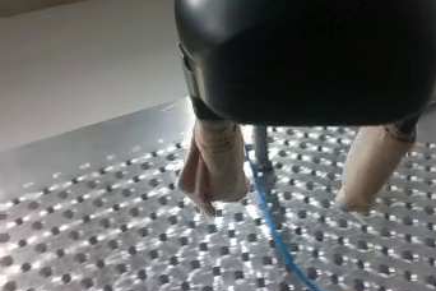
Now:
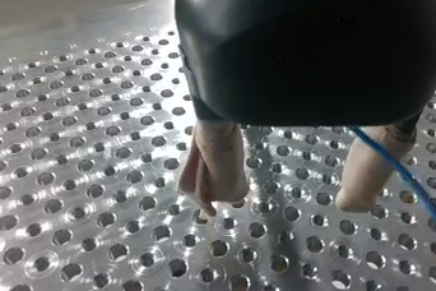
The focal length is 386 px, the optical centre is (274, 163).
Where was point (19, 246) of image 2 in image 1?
out of view
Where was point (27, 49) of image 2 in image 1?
[69, 162]
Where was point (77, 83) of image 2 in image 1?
[117, 201]
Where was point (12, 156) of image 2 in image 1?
[63, 288]
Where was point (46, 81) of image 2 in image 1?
[89, 199]
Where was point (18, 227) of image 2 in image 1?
out of view
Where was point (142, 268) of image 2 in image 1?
out of view
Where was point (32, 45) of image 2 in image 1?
[74, 157]
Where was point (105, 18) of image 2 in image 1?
[139, 123]
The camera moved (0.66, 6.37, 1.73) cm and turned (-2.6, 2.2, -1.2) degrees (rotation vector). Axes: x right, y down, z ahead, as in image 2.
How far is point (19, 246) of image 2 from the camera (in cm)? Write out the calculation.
Match in image 1: out of view, so can't triangulate
Depth by eye ≈ 17.2 cm
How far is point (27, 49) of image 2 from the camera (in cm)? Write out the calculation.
Match in image 1: (69, 162)
Lens distortion: small
With the camera's turn undone = (69, 162) rotated by (2.6, -2.2, 1.2) degrees = (50, 140)
Parallax in y = 140 - 49 = 91 px
Pixels from centre = 140 - 163 = -23 px
Depth = (focal length × move down - pixels from centre × move ahead) / parallax = (386 × 6.37 - (-23) × 1.73) / 91 = (2458.82 - (-39.79)) / 91 = 2498.61 / 91 = 27.5 cm
